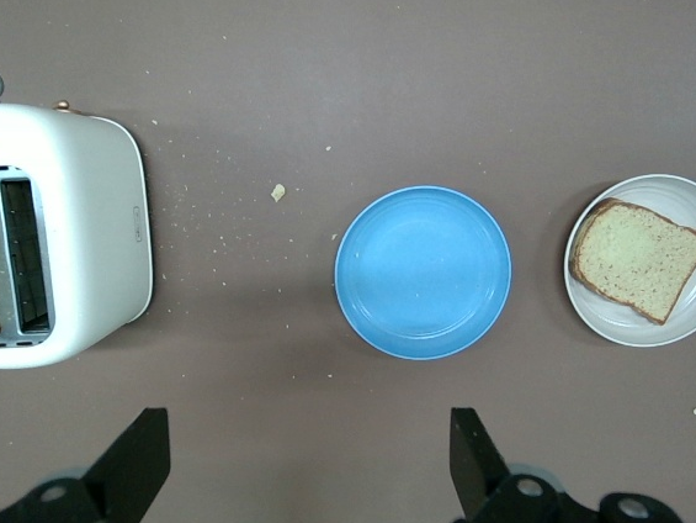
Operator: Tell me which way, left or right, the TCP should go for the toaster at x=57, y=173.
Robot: Left
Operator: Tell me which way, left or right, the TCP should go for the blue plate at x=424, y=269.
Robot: Right
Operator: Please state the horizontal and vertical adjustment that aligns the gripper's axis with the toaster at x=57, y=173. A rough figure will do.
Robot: Left by 219 mm, up by 94 mm
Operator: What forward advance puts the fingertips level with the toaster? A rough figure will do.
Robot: 226 mm
